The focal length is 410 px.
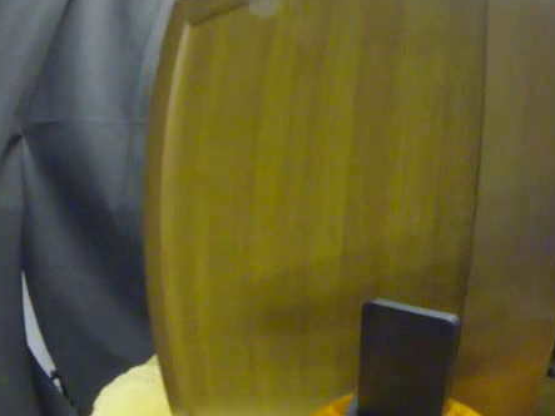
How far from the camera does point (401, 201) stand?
6.66 inches

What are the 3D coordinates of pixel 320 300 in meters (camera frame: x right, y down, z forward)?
(0.021, 0.055, 0.207)

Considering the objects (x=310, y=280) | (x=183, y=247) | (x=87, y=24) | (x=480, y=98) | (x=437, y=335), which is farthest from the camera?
(x=87, y=24)

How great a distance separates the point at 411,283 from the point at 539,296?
0.194 feet

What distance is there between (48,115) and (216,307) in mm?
841

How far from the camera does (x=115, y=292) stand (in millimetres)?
864

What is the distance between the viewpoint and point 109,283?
0.863 metres

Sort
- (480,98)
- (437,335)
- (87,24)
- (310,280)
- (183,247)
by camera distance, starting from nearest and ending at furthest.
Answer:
1. (437,335)
2. (480,98)
3. (310,280)
4. (183,247)
5. (87,24)

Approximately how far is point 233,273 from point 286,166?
0.089 m

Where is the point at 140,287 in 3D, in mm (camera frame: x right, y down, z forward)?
(-320, 198, 866)

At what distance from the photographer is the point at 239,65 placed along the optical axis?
242 millimetres

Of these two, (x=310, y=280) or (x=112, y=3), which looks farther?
(x=112, y=3)

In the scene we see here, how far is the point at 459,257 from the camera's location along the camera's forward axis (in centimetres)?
15.0

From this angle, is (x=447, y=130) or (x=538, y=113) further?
(x=447, y=130)

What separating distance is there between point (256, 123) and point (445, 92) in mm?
116

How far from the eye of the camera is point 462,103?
14.4 centimetres

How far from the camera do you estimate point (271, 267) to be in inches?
9.09

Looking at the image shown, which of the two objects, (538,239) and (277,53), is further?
(277,53)

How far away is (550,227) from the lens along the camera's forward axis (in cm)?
11.6

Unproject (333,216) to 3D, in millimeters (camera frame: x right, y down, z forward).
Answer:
(28, 5, 196)

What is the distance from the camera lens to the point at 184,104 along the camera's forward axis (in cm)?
28.4

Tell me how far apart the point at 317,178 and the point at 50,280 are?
0.897 m

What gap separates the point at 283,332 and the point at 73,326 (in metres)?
0.850
